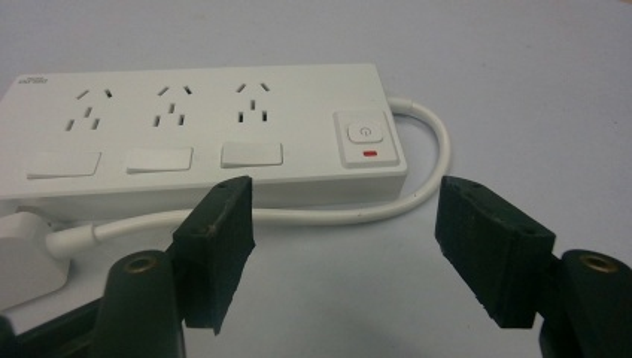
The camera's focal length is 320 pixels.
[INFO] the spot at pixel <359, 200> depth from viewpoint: 17.1 cm.
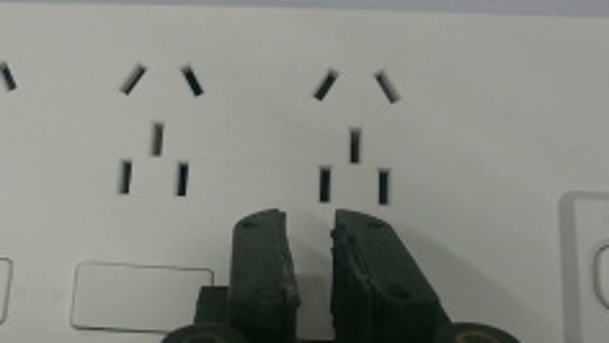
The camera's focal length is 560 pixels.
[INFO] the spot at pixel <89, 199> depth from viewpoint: 12.0 cm.
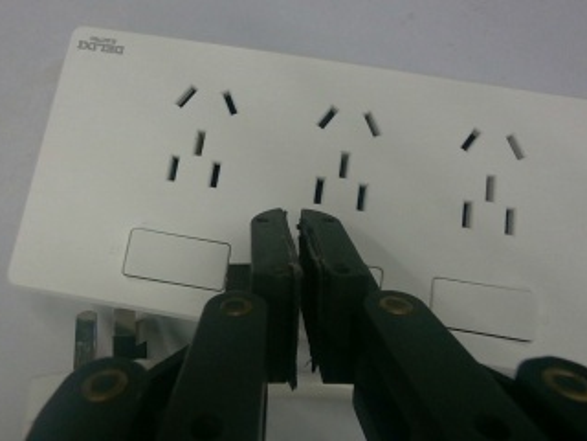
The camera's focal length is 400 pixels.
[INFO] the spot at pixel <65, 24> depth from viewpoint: 14.9 cm.
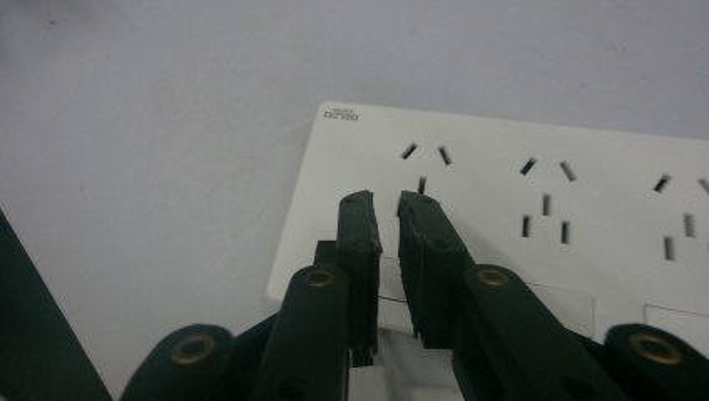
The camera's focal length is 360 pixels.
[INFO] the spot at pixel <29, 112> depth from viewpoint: 21.3 cm.
